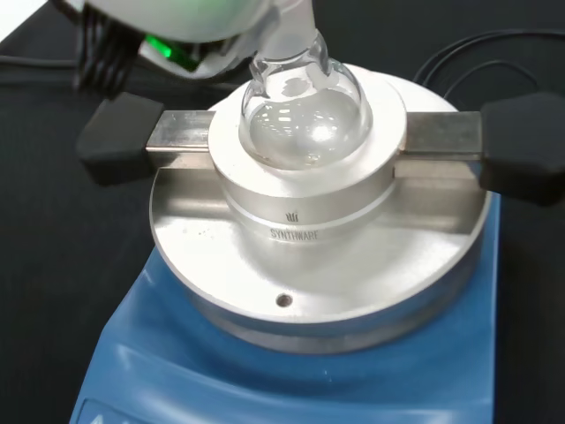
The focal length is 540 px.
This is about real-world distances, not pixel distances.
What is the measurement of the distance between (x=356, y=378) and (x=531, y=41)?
1.083 feet

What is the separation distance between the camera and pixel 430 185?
229mm

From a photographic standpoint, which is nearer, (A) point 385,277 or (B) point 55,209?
(A) point 385,277

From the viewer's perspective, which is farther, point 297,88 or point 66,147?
point 66,147

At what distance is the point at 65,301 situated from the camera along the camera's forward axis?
31.3 centimetres

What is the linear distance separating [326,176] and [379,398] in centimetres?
8.8

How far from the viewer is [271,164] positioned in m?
0.21

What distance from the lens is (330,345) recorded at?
21.5 cm

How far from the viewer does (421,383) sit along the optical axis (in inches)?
8.25

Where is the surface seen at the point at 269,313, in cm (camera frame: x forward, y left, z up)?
(20.5, 0.6, -3.8)

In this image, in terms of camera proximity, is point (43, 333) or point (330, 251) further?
point (43, 333)

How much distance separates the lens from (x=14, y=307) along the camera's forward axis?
31.3 centimetres

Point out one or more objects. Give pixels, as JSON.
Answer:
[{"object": "clear round flask", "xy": [301, 109]}]

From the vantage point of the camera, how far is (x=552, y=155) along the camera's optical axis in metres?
0.19

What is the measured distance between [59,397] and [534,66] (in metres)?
0.38

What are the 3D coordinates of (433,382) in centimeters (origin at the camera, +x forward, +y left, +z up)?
(20.9, -5.7, -6.5)

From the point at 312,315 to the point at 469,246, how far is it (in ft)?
0.22

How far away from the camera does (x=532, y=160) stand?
194mm
